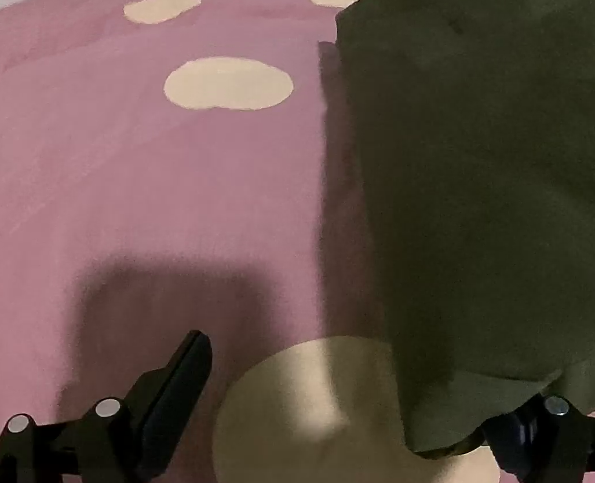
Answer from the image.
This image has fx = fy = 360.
Question: Quick one: depth of the point at [77, 190] (inches)? Answer in JSON.
Answer: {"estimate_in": 7.0}

Question: What distance separates the point at [50, 371] from the pink bedspread seen at [97, 199] (inches)? Answer in JSON.
Answer: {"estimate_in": 3.9}

Question: how far is the point at [302, 182] from the point at [266, 351] in real life
Give it in inches. Answer in JSON.
Answer: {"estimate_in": 3.9}

Question: Say which is nearer to the lens: the point at [50, 371] or the pink bedspread seen at [97, 199]. Answer in JSON.
Answer: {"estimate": "point at [50, 371]"}

Question: Give me the depth of the point at [302, 182]. Give it in inches. Answer in JSON.
Answer: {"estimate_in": 7.7}

Question: Answer this for the image: the point at [63, 247] closer to the camera than the point at [291, 456]? Answer in JSON.
Answer: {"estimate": false}

Question: Say which is more distant from the camera: the point at [171, 34] or the point at [266, 351]. Answer in JSON.
Answer: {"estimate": "point at [171, 34]"}

